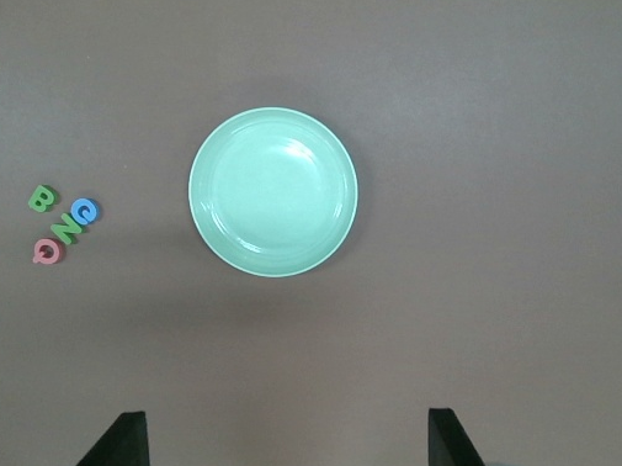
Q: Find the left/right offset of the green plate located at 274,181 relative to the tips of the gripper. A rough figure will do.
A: Left by 4 cm.
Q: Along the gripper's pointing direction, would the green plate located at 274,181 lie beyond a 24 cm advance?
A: Yes.
